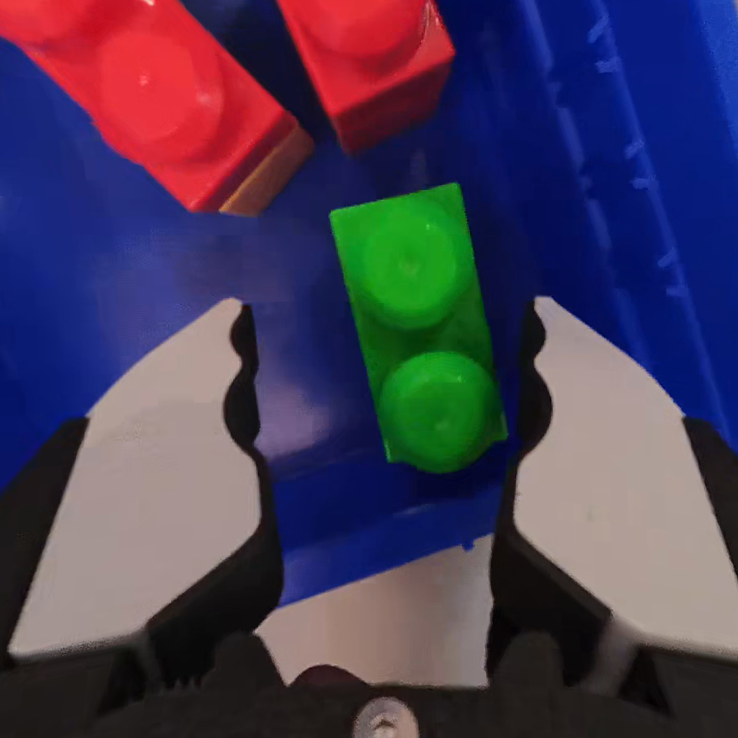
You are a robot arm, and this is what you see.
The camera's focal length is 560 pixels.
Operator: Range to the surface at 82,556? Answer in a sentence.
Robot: The range from the camera to the surface at 82,556 is 2.8 in.
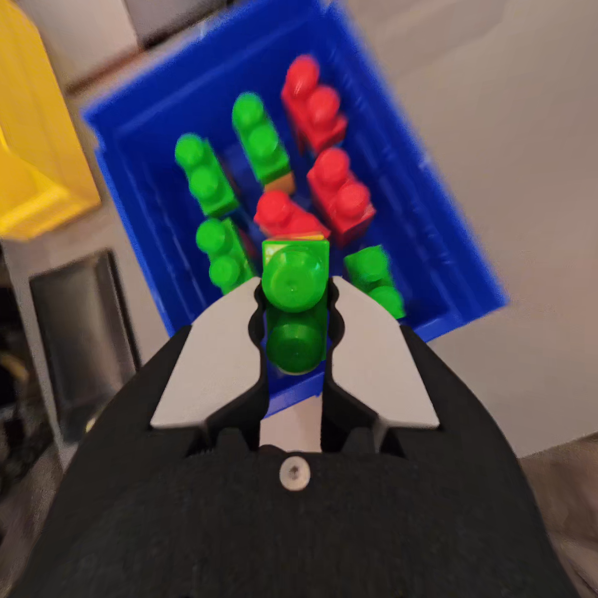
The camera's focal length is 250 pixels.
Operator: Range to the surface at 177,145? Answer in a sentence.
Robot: The range from the camera to the surface at 177,145 is 8.5 in.
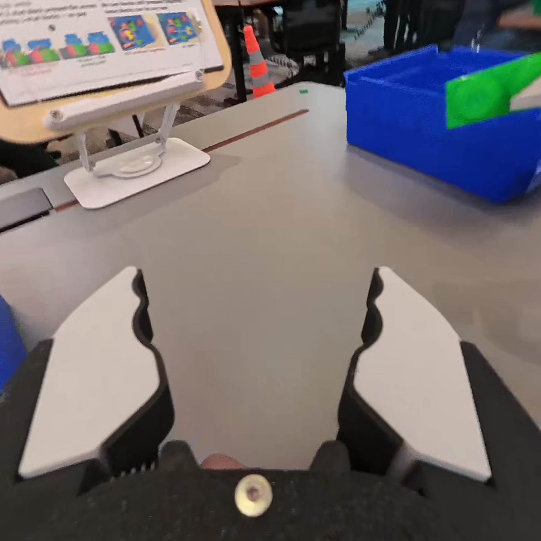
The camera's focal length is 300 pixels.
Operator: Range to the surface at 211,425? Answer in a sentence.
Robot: The range from the camera to the surface at 211,425 is 8.5 in.
